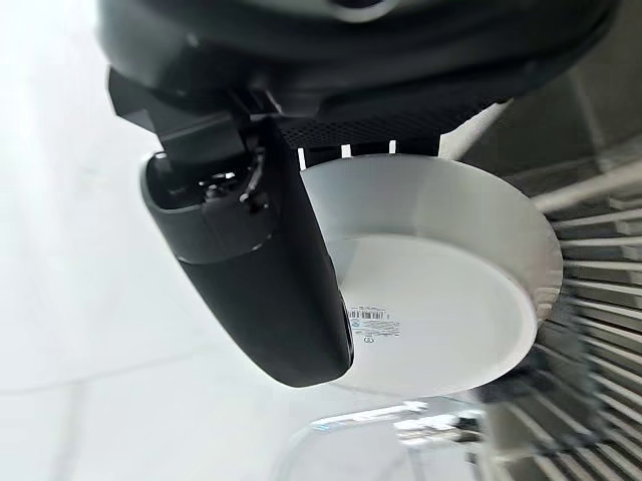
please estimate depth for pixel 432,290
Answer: Roughly 4.3 inches.
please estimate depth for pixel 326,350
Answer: Roughly 3.2 inches.
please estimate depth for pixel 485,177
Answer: Roughly 3.9 inches.
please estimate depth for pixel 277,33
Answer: Roughly 1.6 inches.
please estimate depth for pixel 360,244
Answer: Roughly 3.8 inches.
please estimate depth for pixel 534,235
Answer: Roughly 4.4 inches.
